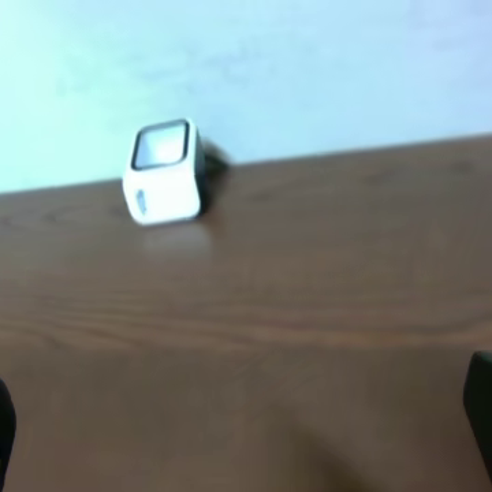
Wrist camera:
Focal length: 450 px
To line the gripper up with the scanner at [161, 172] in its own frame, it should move 7.3cm left and 6.1cm down.
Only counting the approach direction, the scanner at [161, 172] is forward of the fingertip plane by 40.7cm.
